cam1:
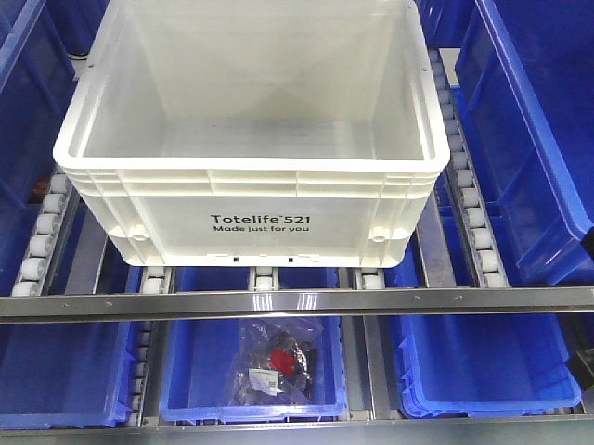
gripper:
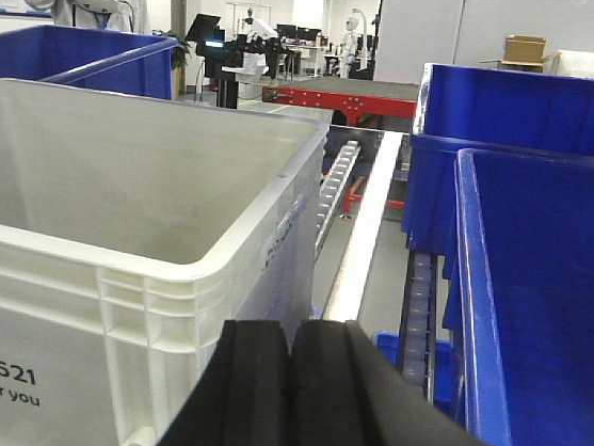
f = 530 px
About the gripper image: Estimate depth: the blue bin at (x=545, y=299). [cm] Somewhere near 65.4 cm.
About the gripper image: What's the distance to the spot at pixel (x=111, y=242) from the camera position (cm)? About 63.2 cm from the camera.
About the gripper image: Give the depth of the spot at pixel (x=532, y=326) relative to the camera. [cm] I'd estimate 60.8 cm.
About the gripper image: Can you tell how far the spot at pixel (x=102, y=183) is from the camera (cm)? 60.2 cm from the camera.
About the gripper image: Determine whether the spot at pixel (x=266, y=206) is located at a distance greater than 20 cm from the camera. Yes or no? Yes.
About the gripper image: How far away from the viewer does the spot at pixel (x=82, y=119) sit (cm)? About 57.7 cm from the camera.
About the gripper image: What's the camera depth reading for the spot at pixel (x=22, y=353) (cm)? Estimated at 34.9 cm.
